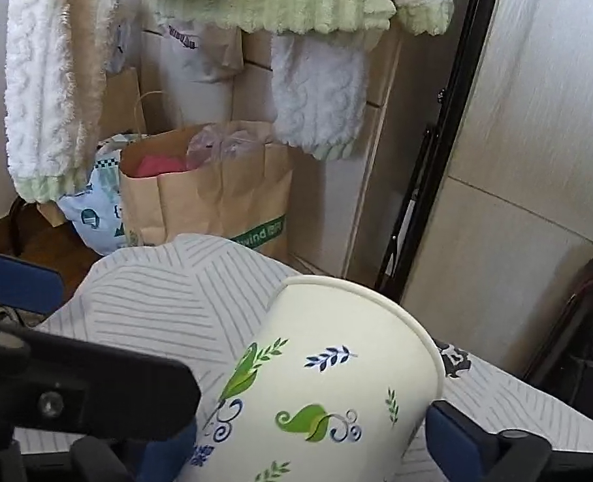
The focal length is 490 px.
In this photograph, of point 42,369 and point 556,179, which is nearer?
point 42,369

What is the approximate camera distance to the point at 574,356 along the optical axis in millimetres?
587

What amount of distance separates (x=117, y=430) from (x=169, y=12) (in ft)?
1.61

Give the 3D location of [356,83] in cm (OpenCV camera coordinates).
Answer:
(10.0, -27.2, 80.3)

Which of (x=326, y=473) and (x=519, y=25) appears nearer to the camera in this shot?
(x=326, y=473)

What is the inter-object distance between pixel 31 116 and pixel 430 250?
0.71m

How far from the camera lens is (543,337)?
82.4 cm

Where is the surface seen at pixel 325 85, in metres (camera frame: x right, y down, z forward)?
(0.048, -0.265, 0.795)

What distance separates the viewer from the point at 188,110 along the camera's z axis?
1160 millimetres

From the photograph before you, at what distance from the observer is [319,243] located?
1.15 meters

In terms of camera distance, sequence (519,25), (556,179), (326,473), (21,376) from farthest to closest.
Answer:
(556,179) → (519,25) → (326,473) → (21,376)

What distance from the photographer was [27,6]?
0.52m

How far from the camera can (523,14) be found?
0.60 metres

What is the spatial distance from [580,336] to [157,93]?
110.0cm

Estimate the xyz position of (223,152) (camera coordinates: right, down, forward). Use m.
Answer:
(-0.130, -0.159, 0.851)

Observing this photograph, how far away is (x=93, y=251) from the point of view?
112.0cm

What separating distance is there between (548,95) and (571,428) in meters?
0.60

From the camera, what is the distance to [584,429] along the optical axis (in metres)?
0.19

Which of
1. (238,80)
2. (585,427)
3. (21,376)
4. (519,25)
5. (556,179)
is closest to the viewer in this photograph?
(21,376)

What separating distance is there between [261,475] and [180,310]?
0.406 ft

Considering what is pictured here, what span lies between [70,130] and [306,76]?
1.281 ft

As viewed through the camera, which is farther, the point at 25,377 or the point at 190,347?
the point at 190,347

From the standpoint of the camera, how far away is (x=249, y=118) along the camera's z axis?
1.11m
